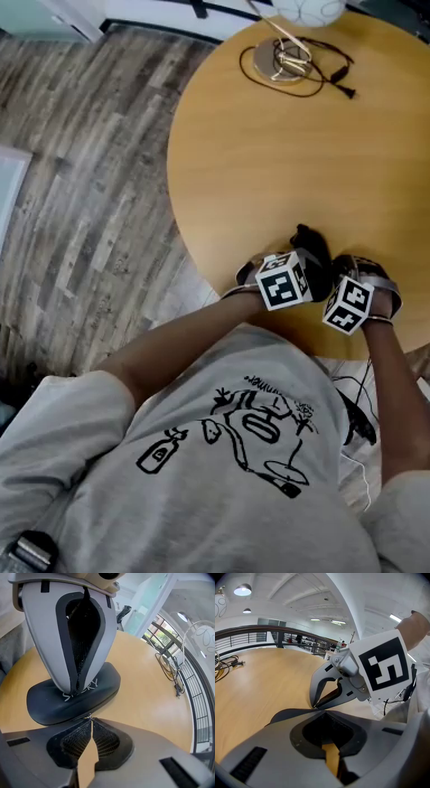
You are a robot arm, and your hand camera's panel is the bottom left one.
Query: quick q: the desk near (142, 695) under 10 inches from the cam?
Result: yes
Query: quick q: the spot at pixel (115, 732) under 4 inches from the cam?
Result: yes
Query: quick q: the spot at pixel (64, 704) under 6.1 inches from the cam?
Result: yes
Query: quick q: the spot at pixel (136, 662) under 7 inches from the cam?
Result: no
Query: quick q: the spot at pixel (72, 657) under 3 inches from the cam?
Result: yes
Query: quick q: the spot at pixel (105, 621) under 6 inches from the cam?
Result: yes
